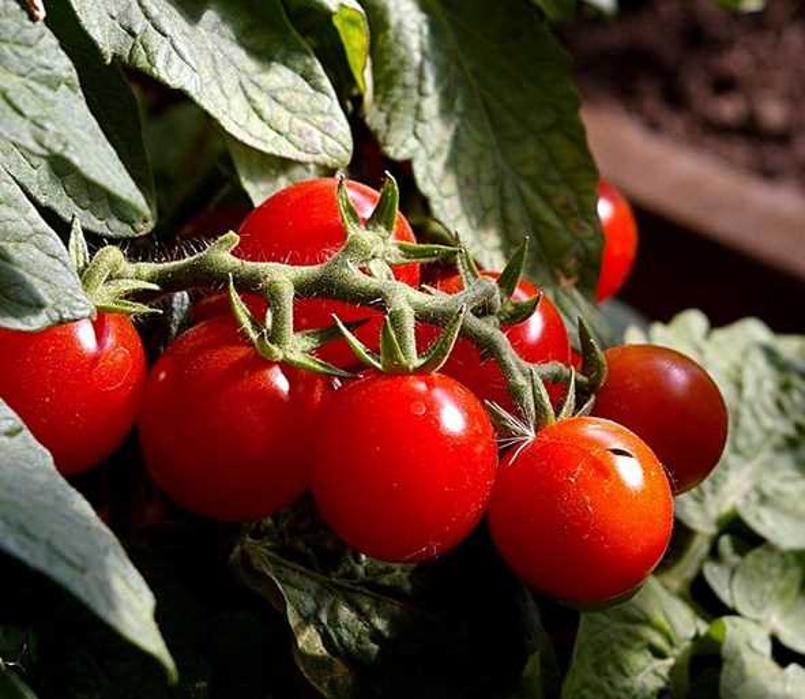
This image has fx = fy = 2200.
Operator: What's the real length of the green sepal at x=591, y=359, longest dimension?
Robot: approximately 1.2 cm
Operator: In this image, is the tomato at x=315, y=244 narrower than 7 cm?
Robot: yes
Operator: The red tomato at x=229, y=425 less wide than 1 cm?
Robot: no
